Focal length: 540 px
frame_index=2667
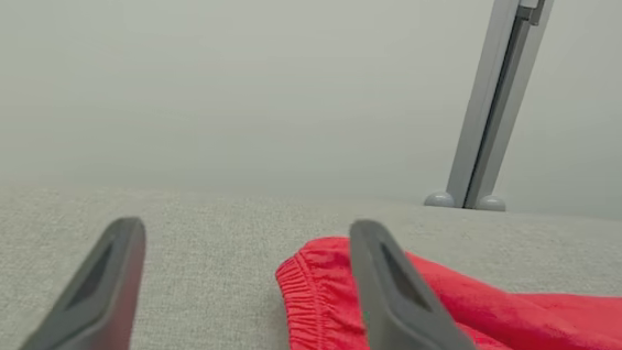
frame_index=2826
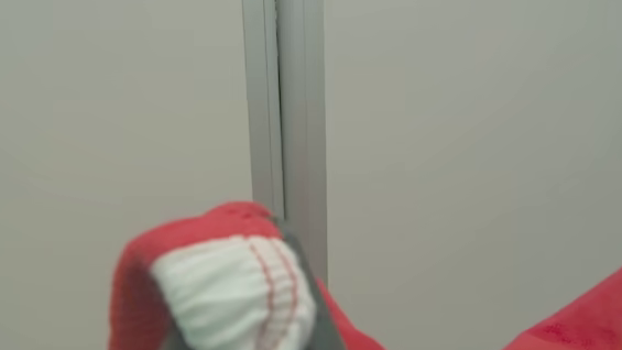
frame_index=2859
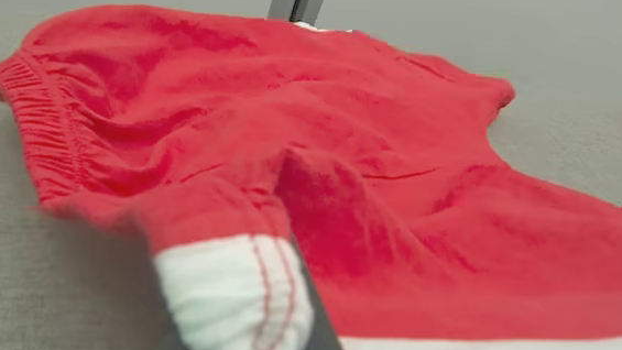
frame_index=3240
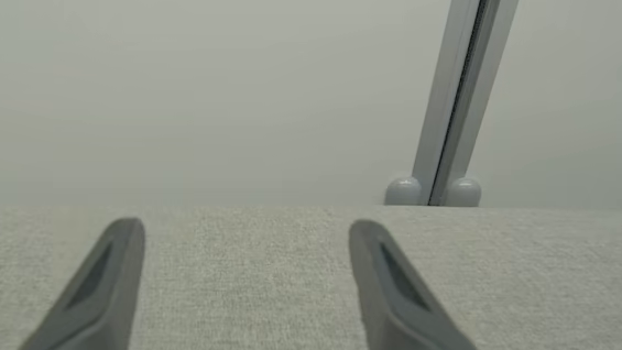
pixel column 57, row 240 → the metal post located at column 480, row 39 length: 474 mm
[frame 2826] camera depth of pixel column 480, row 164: 539 mm
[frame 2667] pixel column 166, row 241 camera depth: 362 mm
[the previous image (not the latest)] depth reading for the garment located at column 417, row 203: 238 mm
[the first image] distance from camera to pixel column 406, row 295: 90 mm
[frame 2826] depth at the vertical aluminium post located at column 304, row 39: 454 mm
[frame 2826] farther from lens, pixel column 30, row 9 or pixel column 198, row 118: pixel column 198, row 118
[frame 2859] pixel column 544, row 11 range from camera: 798 mm
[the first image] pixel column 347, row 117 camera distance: 717 mm
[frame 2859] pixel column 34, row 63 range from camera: 197 mm
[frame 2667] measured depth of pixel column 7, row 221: 372 mm
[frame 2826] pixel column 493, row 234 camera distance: 558 mm
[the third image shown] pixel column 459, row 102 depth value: 335 mm
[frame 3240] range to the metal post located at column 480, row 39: 581 mm
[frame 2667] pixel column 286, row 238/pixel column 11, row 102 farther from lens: pixel column 11, row 102
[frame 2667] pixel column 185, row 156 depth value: 734 mm
